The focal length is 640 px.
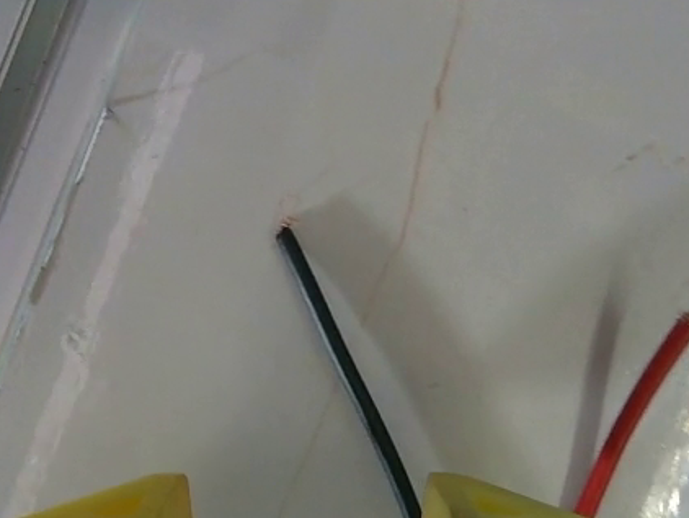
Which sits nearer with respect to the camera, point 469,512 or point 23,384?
point 469,512

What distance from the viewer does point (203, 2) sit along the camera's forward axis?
0.366 ft

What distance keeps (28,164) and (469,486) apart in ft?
0.290

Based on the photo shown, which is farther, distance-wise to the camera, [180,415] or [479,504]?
[180,415]

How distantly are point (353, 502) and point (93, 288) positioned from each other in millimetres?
57

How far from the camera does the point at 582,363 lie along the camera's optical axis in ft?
0.360

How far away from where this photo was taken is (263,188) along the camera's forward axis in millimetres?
110

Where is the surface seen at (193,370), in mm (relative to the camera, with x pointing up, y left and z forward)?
(-19, 26, 107)

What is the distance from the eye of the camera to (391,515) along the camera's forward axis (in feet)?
0.350

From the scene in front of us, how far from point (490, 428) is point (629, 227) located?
41 mm

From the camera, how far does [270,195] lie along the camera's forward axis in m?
0.110

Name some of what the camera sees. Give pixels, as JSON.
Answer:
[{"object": "black cable", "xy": [343, 358]}, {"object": "red cable", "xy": [637, 407]}]

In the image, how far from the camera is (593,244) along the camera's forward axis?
0.111 metres

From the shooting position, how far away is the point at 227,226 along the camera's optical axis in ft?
0.358

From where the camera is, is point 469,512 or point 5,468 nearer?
point 469,512

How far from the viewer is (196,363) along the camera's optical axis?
0.107 m

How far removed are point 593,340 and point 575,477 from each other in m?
0.023

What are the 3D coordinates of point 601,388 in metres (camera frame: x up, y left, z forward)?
(-0.022, -0.043, 0.110)
